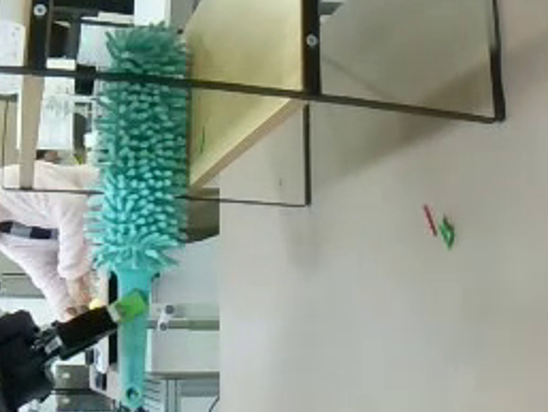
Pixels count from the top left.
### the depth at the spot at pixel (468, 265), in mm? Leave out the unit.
589

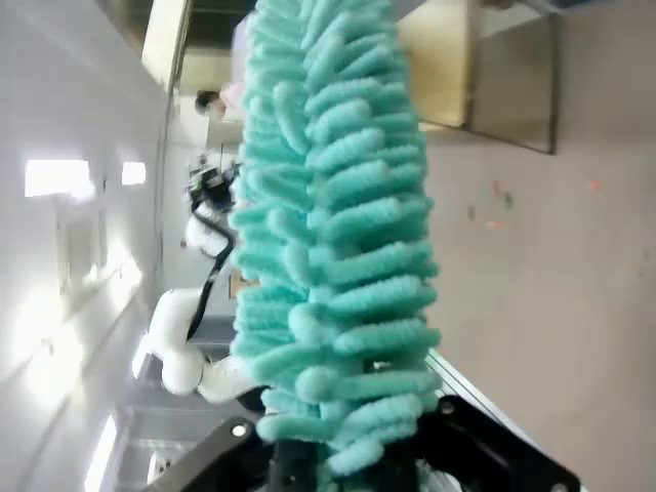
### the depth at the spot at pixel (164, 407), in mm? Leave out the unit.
3776

